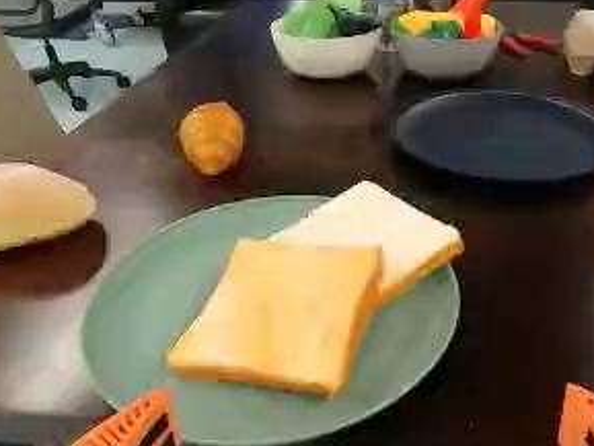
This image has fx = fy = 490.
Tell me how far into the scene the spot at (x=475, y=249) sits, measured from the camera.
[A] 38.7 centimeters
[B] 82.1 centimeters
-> [A]
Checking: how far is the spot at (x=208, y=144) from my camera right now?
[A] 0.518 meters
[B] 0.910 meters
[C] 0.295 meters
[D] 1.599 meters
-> [A]
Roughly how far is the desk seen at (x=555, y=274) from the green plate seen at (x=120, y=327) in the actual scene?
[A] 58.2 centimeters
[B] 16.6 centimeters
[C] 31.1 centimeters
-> [C]
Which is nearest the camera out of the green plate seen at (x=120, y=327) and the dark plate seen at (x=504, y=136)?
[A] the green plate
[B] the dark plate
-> [A]
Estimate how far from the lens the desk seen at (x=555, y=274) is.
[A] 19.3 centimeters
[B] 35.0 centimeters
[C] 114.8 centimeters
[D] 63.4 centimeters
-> [B]
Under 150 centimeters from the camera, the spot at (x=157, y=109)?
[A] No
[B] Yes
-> [B]
